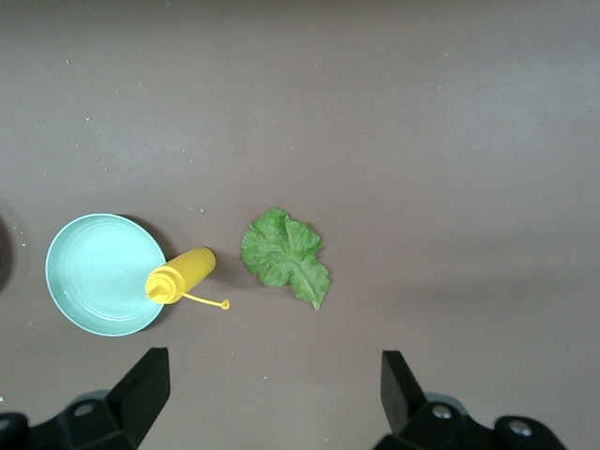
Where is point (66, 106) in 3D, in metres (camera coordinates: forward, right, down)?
(0.555, -0.365, -0.186)

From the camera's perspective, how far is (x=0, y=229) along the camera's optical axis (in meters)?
0.589

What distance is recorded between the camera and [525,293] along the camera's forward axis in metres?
0.555

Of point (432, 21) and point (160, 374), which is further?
point (432, 21)

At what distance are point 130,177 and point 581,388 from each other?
0.786 m

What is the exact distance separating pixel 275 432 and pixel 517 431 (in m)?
0.607

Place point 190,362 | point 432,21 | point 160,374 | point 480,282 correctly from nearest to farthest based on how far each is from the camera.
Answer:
point 160,374 < point 432,21 < point 480,282 < point 190,362

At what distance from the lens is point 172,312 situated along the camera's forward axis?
59.3cm

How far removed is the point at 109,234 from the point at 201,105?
251mm

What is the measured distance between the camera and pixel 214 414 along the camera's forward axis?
615mm

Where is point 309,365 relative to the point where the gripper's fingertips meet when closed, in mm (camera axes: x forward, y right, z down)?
(428, 23, 167)

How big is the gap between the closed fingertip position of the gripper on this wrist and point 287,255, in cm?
39.3

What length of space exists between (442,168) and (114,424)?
0.526 metres

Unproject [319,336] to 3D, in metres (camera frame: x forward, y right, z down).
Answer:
(0.584, 0.027, 0.176)

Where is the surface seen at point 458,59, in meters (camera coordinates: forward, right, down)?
(0.515, 0.224, -0.239)

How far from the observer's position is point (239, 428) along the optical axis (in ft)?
2.021

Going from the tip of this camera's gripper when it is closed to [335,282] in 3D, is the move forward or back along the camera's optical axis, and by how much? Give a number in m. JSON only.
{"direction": "forward", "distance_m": 0.407}

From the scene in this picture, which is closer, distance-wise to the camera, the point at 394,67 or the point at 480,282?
the point at 394,67

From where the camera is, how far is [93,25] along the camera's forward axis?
53.6 cm

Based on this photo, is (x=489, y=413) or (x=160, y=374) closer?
(x=160, y=374)

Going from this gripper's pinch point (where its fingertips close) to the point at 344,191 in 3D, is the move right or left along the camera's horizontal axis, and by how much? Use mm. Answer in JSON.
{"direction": "right", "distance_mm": 75}

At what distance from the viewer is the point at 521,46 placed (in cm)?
50.8

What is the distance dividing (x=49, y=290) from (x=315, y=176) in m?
0.458

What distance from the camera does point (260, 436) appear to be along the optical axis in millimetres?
616

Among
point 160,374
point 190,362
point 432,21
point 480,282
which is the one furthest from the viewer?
point 190,362

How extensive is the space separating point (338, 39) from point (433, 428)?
1.749 feet

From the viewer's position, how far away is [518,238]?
545mm
